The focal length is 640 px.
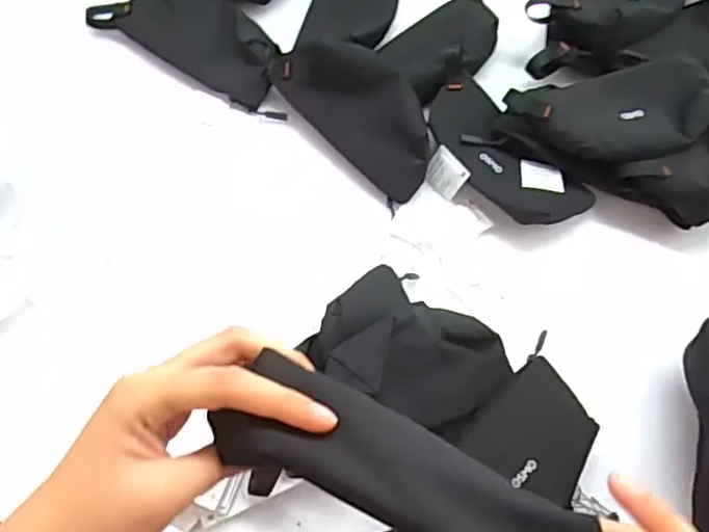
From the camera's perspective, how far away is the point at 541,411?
558 mm

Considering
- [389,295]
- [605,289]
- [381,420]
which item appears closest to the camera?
[381,420]

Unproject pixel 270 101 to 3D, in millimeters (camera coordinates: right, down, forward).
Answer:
(-91, -179, 694)

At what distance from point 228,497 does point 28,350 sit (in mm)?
251

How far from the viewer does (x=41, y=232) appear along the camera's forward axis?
2.075 ft

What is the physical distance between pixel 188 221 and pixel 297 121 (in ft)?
0.518

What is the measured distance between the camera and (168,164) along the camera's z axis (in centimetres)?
67.7

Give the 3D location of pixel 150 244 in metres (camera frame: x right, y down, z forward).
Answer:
(-0.209, -0.022, 0.653)

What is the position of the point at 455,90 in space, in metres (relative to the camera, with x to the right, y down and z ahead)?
(0.107, -0.185, 0.675)

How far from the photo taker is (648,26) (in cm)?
69.2

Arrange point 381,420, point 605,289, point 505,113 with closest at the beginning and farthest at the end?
1. point 381,420
2. point 605,289
3. point 505,113

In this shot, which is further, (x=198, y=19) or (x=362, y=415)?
(x=198, y=19)

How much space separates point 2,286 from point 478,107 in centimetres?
50.4

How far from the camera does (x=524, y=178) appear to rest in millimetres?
646

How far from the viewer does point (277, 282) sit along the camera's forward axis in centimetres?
64.7

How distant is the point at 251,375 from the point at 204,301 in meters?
0.403

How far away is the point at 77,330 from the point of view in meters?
0.631

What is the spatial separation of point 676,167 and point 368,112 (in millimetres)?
308

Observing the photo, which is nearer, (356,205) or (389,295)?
(389,295)

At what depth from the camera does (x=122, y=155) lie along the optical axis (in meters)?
0.670

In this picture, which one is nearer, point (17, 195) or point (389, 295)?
point (389, 295)

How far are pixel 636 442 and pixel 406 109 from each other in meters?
0.377

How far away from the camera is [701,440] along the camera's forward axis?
21.25 inches
